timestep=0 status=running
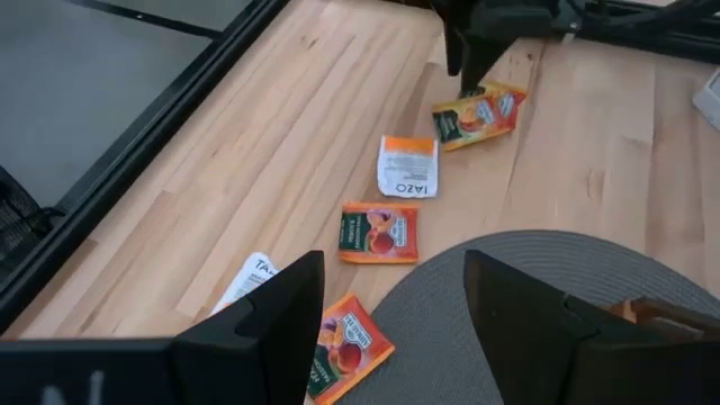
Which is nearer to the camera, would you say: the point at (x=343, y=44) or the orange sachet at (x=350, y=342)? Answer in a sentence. The orange sachet at (x=350, y=342) is the nearer one.
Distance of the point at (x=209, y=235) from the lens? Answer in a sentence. I'd estimate 36.9 cm.
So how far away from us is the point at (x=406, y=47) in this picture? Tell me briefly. 50.5 cm or so.
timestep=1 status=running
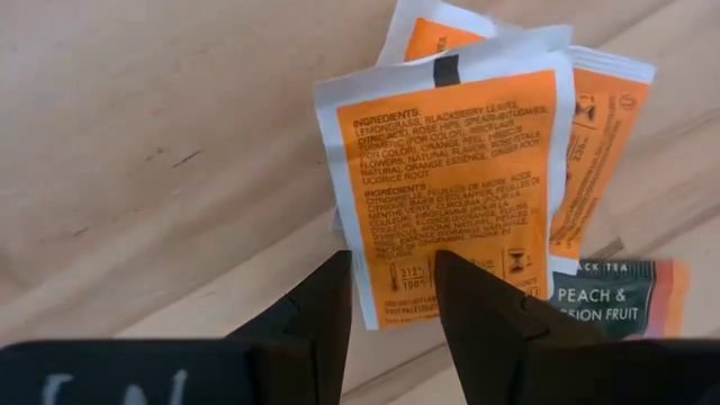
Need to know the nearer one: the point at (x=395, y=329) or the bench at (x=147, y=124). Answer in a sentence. Pretty sure it's the bench at (x=147, y=124).
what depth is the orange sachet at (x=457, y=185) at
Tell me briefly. Depth: 10.0 cm.
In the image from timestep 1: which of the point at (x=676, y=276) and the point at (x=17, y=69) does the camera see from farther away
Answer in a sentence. That would be the point at (x=676, y=276).
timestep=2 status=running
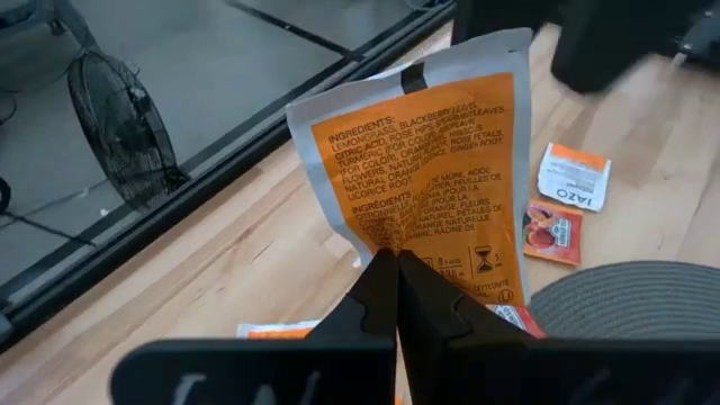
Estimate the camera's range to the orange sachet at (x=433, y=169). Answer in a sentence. It's 10.3 cm away.
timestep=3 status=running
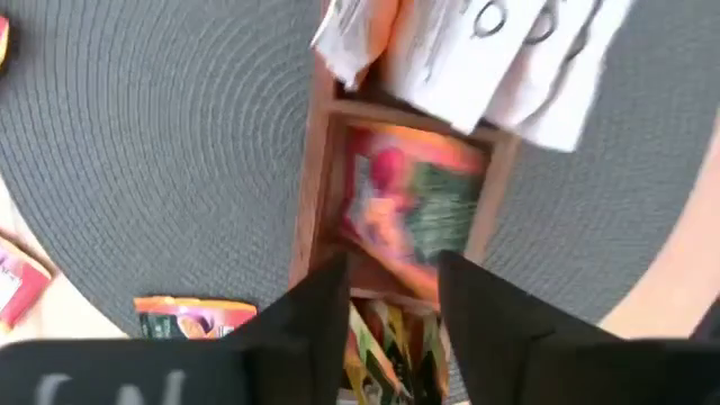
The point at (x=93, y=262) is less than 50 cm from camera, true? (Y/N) Y
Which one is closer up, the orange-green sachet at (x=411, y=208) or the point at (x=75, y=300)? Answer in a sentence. The orange-green sachet at (x=411, y=208) is the nearer one.
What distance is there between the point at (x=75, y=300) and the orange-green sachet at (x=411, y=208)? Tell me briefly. Best guess: 22.9 cm.
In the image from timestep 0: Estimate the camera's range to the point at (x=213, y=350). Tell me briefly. Looks like 4.2 cm.
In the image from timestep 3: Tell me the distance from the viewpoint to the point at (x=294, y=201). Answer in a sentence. The point at (x=294, y=201) sits about 20.0 cm away.
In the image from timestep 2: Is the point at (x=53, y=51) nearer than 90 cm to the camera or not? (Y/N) N
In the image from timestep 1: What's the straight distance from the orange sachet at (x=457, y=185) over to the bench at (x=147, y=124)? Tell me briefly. Best guess: 8.5 cm.
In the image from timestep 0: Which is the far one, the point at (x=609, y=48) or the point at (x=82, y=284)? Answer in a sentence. The point at (x=609, y=48) sits farther back.
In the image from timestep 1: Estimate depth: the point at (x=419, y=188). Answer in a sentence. It's about 10.0 cm away.
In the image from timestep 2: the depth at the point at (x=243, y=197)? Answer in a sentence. Its depth is about 38.4 cm.
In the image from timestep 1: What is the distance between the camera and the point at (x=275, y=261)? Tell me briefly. About 10.9 cm.
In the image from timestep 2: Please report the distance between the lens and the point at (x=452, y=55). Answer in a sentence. Its depth is about 9.5 cm.
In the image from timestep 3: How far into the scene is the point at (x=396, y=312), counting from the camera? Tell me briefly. Roughly 16.2 cm from the viewpoint.
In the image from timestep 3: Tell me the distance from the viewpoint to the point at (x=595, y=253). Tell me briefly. Approximately 20.1 cm.
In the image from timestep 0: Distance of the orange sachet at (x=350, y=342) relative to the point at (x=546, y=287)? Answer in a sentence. The distance is about 25.1 cm.
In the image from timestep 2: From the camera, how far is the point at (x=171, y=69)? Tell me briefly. 210.8 cm.
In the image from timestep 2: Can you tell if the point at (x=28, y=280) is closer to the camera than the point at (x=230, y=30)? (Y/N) Y
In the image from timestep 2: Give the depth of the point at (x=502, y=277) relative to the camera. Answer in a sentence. It's 11.2 cm away.
